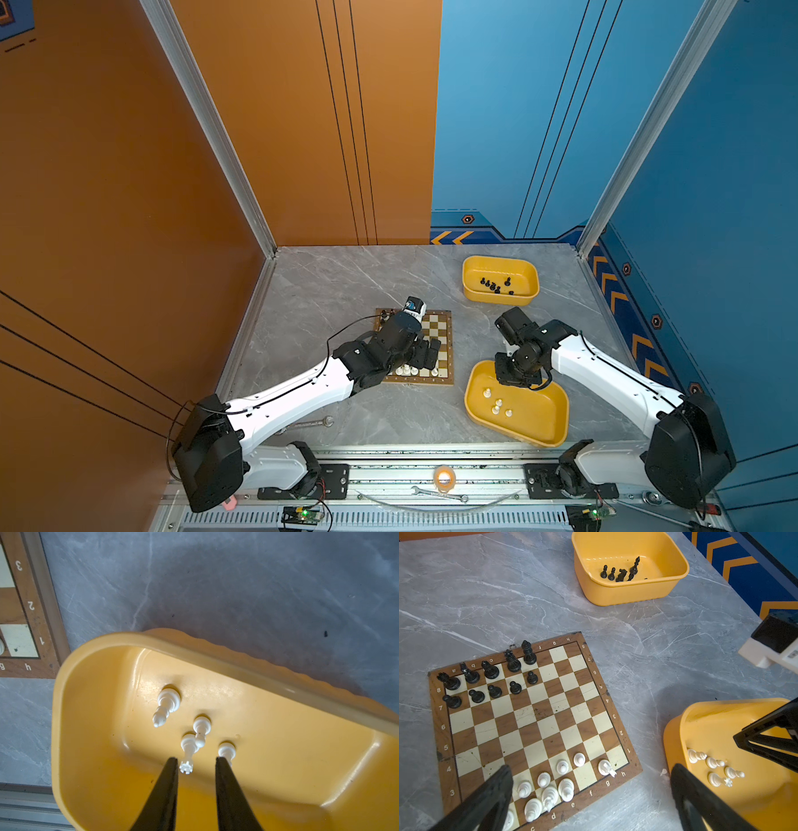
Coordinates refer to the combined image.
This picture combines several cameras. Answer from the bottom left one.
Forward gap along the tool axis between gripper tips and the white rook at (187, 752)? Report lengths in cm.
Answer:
5.3
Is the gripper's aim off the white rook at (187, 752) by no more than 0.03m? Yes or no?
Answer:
No
